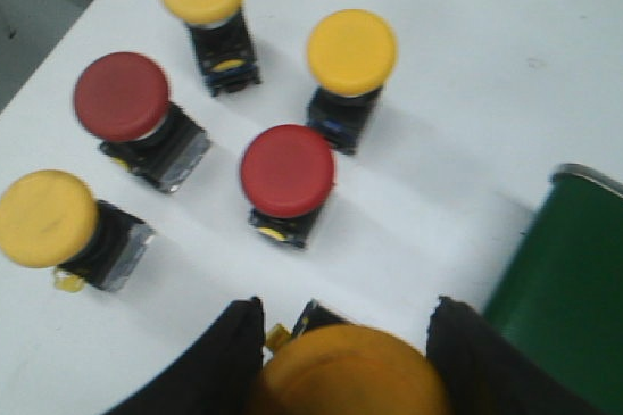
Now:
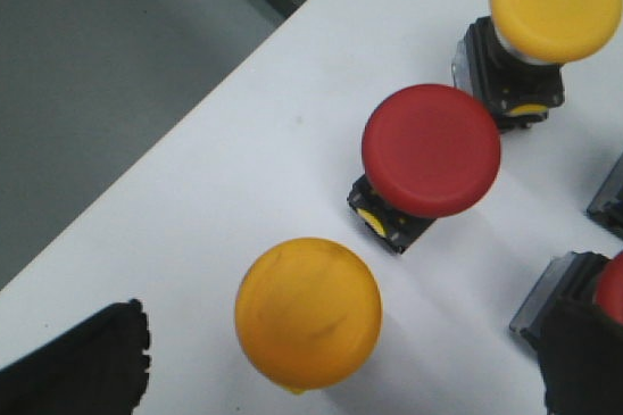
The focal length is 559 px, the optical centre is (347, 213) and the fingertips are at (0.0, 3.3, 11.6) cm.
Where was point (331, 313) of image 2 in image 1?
[56, 213]
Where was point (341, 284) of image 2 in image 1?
[60, 193]
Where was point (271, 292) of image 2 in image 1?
[13, 209]
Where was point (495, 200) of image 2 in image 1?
[234, 136]
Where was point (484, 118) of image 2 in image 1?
[152, 65]
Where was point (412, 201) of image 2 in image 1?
[112, 131]
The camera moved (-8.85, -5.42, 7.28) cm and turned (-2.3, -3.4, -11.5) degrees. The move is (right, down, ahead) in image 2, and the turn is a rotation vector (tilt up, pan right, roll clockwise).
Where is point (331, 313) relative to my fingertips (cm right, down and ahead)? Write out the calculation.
Same point in image 1: (56, 213)
Lens distortion: small
Corrected for the turn = (56, 213) rotated by (2.3, 3.4, 11.5) degrees = (104, 138)
Disparity in x = 104 - 331 = -227 px
Pixels from centre = 104 - 347 = -243 px
Depth = (focal length * move right - pixels from centre * move ahead) / disparity = (559 * (-8.85) - (-243) * 7.28) / (-227) = (-4947.15 - (-1769.04)) / (-227) = -3178.11 / (-227) = 14.0 cm
Right of the camera = (x - centre x) * depth / focal length = (331 - 347) * 14.0 / 559 = -0.4 cm
Down from the camera = (y - centre y) * depth / focal length = (313 - 213) * 14.0 / 559 = 2.5 cm
From the fingertips = (right, down, depth) - fingertips = (-0.4, 2.5, 14.0) - (0.0, 3.3, 11.6) = (-0.4, -0.8, 2.4) cm
Would closing now pinch that exact spot? no
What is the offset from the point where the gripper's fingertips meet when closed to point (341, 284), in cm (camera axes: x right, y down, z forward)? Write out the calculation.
Same point in image 1: (60, 193)
Lens distortion: small
Corrected for the turn = (60, 193) rotated by (2.3, 3.4, 11.5) degrees = (111, 119)
Disparity in x = 111 - 341 = -230 px
Pixels from centre = 111 - 347 = -236 px
Depth = (focal length * move right - pixels from centre * move ahead) / disparity = (559 * (-8.85) - (-236) * 7.28) / (-230) = (-4947.15 - (-1718.08)) / (-230) = -3229.07 / (-230) = 14.0 cm
Right of the camera = (x - centre x) * depth / focal length = (341 - 347) * 14.0 / 559 = -0.2 cm
Down from the camera = (y - centre y) * depth / focal length = (284 - 213) * 14.0 / 559 = 1.8 cm
From the fingertips = (right, down, depth) - fingertips = (-0.2, 1.8, 14.0) - (0.0, 3.3, 11.6) = (-0.2, -1.5, 2.4) cm
Would closing now pinch that exact spot? no
